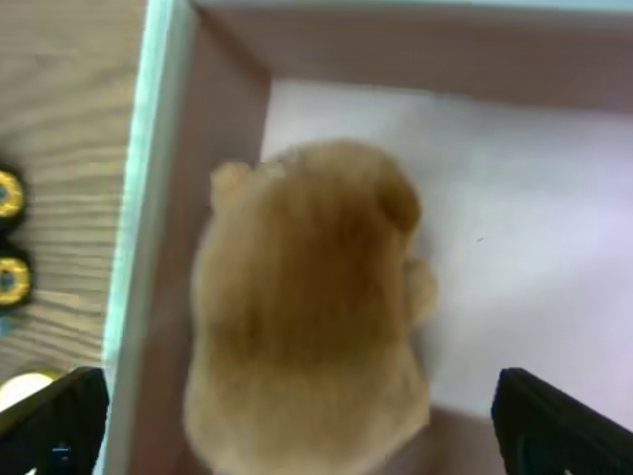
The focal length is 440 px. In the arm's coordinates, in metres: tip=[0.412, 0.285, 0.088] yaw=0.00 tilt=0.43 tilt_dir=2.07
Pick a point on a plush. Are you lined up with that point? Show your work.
Plush: at (318, 302)
Going straight down, the gripper lands at: (314, 353)
Offset right in the picture: about 0.001 m
Offset up in the picture: about 0.014 m
Picture right, in the arm's axes = (cos(yaw), sin(yaw)) = (cos(0.00), sin(0.00)) = (1.000, 0.000)
Picture up, in the arm's axes = (-sin(yaw), cos(yaw)) = (0.000, 1.000)
Move = offset right * picture right + offset up * picture up = 0.001 * (1.000, 0.000) + 0.014 * (0.000, 1.000) = (0.001, 0.014) m
New position = tip + move = (0.412, 0.285) + (0.001, 0.014) = (0.413, 0.299) m
Length of the move = sqrt(0.001^2 + 0.014^2) = 0.014 m
Lined up (within 0.02 m)? 0.014 < 0.02, so yes
